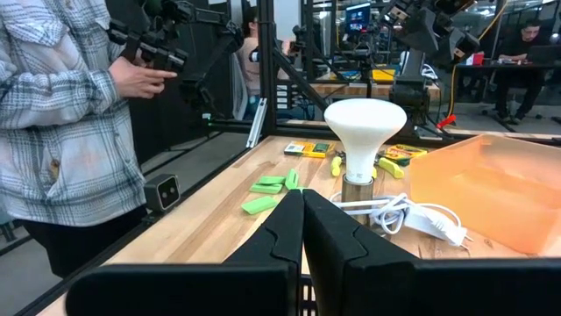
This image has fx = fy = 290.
(1) What is the fingertip distance to the green eraser block at pixel (264, 203) in cm? Roughly is fine. Digits only.
Solution: 35
(2) Let me know the depth of the white domed lamp at pixel (365, 121). [cm] Roughly is fine. Digits only.
Solution: 31
(3) Give me the side offset to the white domed lamp at pixel (365, 121), measured from the fingertips. [cm] Roughly is fine. Digits only. Count right as positive.
Solution: 8
